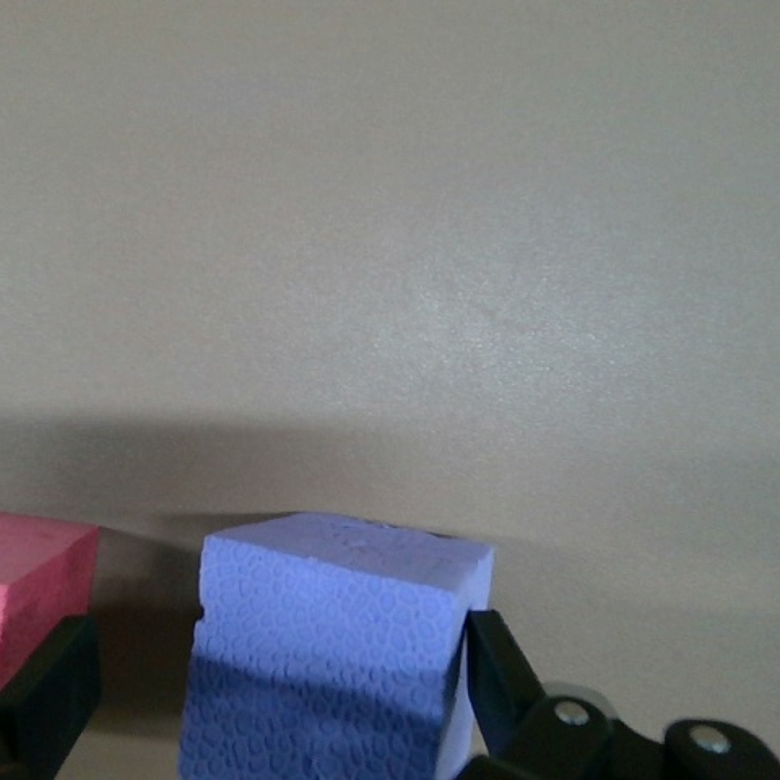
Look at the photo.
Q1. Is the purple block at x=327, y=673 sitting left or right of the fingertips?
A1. The answer is right.

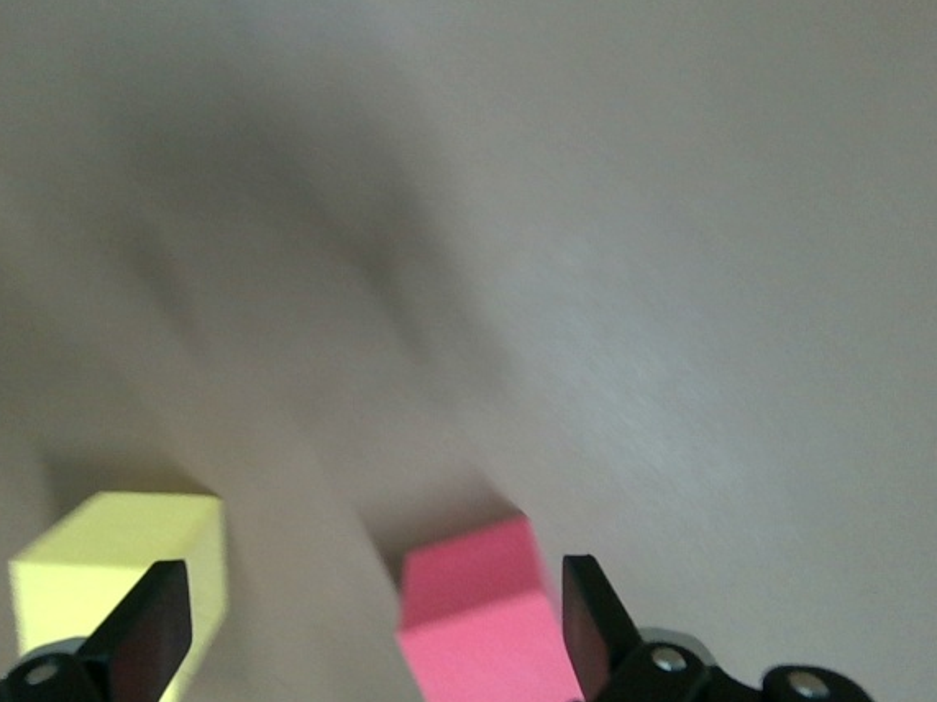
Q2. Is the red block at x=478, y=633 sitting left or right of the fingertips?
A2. The answer is right.

